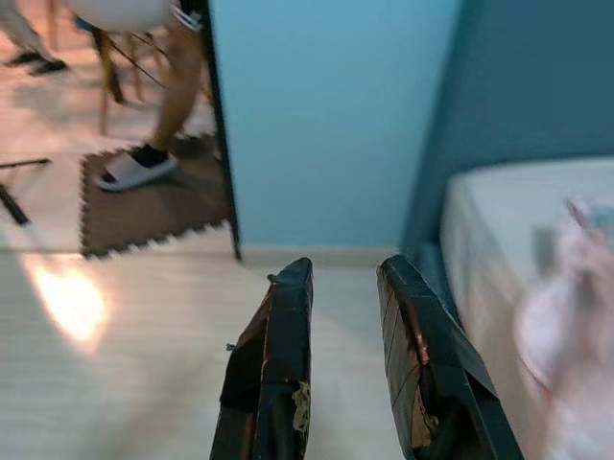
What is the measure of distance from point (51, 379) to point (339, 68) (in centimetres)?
86.9

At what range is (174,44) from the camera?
1019 mm

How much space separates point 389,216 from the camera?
91.6 cm

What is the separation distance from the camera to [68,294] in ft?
3.213

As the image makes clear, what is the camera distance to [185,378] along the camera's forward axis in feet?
2.686

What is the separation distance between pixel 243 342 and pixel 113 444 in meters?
0.873

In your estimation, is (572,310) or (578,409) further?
(572,310)

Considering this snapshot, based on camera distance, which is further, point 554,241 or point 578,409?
point 554,241

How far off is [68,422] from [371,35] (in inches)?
36.83

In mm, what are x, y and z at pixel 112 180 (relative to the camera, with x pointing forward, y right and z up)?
(1272, -636, 144)

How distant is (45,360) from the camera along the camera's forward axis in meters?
0.853

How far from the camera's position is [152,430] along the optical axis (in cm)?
76.4

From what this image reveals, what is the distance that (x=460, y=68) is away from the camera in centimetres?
59.4

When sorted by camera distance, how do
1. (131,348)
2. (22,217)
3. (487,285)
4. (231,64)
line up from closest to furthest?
(487,285) < (231,64) < (131,348) < (22,217)

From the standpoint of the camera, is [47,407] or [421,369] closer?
[421,369]

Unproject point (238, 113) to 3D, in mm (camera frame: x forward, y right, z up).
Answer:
(771, -136, 220)

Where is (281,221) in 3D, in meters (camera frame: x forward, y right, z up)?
(0.946, -0.062, 0.007)

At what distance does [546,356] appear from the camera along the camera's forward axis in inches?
14.64

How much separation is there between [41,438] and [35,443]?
0.036ft

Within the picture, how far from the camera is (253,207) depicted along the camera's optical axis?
3.021ft

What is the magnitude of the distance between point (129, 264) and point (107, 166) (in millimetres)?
424

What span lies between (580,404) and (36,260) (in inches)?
48.22

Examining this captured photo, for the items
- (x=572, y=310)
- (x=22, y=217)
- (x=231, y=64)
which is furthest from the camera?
(x=22, y=217)
